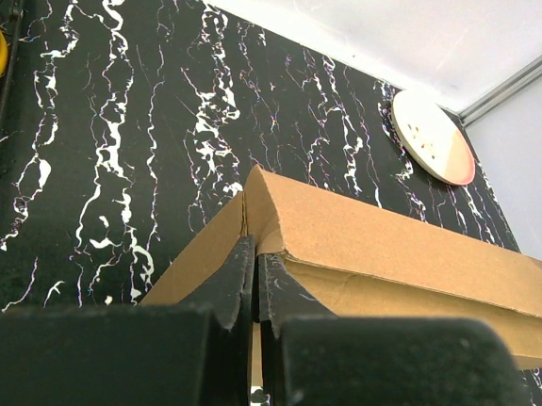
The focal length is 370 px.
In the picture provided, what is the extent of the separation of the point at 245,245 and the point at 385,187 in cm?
45.3

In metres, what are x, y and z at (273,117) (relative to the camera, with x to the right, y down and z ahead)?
(0.004, -0.114, 0.488)

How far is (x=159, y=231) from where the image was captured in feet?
1.083

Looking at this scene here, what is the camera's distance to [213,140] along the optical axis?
0.414 meters

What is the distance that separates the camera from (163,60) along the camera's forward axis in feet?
1.418

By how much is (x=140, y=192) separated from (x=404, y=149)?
1.508 ft

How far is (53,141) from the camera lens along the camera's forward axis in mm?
317

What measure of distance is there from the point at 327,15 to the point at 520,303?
0.546 metres

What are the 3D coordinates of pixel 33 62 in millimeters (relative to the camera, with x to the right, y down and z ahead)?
(-227, -134, 343)

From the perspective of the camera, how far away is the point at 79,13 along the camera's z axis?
400 millimetres

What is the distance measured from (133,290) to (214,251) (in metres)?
0.158

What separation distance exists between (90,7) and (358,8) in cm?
41.2

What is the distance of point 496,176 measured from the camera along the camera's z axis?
0.794 m

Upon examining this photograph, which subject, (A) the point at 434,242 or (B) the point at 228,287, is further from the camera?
(A) the point at 434,242

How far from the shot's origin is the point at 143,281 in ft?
0.990

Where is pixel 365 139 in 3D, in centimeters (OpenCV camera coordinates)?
(14.7, -9.9, 57.7)

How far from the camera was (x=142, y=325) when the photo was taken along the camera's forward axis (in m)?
0.037

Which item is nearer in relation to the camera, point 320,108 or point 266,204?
point 266,204

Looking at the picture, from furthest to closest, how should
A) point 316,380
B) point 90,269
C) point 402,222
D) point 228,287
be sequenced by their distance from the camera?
point 90,269
point 402,222
point 228,287
point 316,380

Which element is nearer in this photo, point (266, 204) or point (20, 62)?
point (266, 204)

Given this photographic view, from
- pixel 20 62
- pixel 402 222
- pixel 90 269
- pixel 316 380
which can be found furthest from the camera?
pixel 20 62

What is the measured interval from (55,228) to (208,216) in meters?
0.135

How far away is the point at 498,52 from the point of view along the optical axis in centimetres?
72.8
